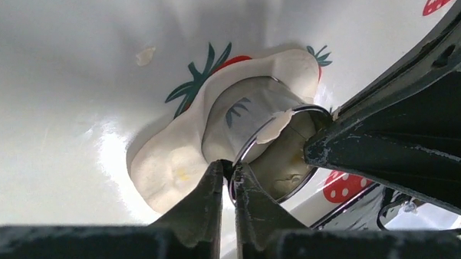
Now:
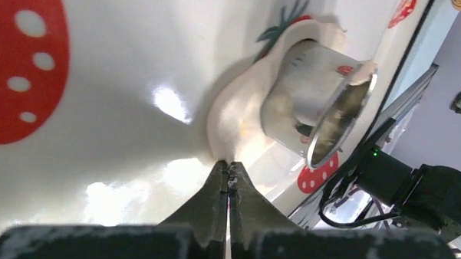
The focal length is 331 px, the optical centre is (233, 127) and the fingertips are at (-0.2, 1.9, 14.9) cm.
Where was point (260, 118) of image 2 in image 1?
[204, 161]
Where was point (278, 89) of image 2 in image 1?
[213, 135]
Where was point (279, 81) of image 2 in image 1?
[211, 128]
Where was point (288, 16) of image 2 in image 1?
[203, 68]
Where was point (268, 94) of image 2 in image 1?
[202, 142]
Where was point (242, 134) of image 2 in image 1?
[181, 180]
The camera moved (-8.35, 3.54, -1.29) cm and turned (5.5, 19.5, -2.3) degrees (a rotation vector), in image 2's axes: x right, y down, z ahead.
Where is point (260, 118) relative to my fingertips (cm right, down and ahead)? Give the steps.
Match in image 1: (204, 161)
Lens distortion: small
With the camera's turn undone = (204, 161) rotated by (-5.5, -19.5, 2.3) degrees = (78, 195)
Shift in x = 78 - 260 = -182 px
Pixels from centre = 78 - 233 = -155 px
Depth = (focal length · move right - pixels from centre · move ahead) / shift = (331 · (-8.35) - (-155) · (-1.29)) / (-182) = (-2763.85 - 199.95) / (-182) = -2963.8 / (-182) = 16.3 cm
Right of the camera = (x - centre x) · depth / focal length = (260 - 233) · 16.3 / 331 = 1.3 cm
Down from the camera = (y - centre y) · depth / focal length = (118 - 127) · 16.3 / 331 = -0.4 cm
Offset = (right, down, depth) - fingertips = (1.3, -0.4, 16.3) - (-0.2, 1.9, 14.9) = (1.5, -2.3, 1.4) cm
Between the fingers? no
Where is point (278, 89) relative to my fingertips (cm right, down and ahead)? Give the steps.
Match in image 1: (213, 135)
Lens distortion: small
With the camera's turn undone = (213, 135) rotated by (-5.5, -19.5, 2.3) degrees = (91, 166)
Shift in x = 91 - 278 = -187 px
Pixels from centre = 91 - 233 = -142 px
Depth = (focal length · move right - pixels from centre · move ahead) / shift = (331 · (-8.35) - (-142) · (-1.29)) / (-187) = (-2763.85 - 183.18) / (-187) = -2947.03 / (-187) = 15.8 cm
Right of the camera = (x - centre x) · depth / focal length = (278 - 233) · 15.8 / 331 = 2.1 cm
Down from the camera = (y - centre y) · depth / focal length = (89 - 127) · 15.8 / 331 = -1.8 cm
Offset = (right, down, depth) - fingertips = (2.1, -1.8, 15.8) - (-0.2, 1.9, 14.9) = (2.3, -3.7, 0.9) cm
Between the fingers? no
